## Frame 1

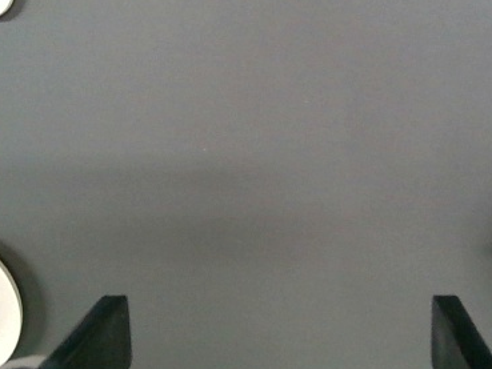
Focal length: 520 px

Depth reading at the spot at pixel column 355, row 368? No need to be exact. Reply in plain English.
That's 25 inches.
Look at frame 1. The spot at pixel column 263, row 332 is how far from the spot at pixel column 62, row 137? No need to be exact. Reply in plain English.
Roughly 13 inches.
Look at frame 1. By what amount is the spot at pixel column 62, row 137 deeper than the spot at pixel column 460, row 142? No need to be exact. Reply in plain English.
About 3 inches further away.
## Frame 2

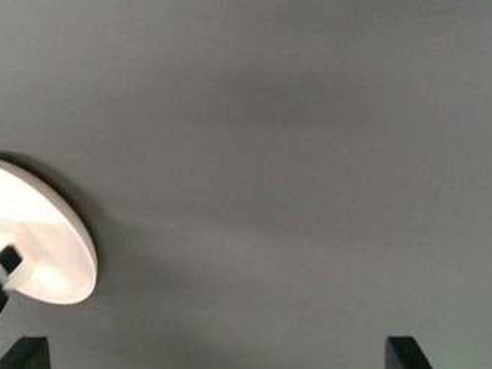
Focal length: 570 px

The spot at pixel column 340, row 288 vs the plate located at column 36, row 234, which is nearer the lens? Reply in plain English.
The spot at pixel column 340, row 288 is closer.
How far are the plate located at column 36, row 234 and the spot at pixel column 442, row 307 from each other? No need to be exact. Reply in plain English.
About 16 inches.
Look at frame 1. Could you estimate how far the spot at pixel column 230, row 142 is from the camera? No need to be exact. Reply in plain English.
22 inches from the camera.
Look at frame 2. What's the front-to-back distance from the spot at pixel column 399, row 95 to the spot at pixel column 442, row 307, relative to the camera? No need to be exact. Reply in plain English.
I'd say 4 inches.
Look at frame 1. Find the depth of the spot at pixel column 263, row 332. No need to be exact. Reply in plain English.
About 25 inches.
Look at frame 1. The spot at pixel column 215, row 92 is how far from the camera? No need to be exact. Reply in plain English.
It's roughly 22 inches from the lens.
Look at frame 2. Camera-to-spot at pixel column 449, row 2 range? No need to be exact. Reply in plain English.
About 12 inches from the camera.
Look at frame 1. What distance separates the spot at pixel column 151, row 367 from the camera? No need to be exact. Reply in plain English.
Around 27 inches.
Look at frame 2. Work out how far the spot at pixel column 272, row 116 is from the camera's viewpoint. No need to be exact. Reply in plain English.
Close to 16 inches.
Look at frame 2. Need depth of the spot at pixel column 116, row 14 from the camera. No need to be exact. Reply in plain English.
It's roughly 15 inches from the lens.
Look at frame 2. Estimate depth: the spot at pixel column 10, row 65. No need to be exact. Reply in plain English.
The depth is 18 inches.
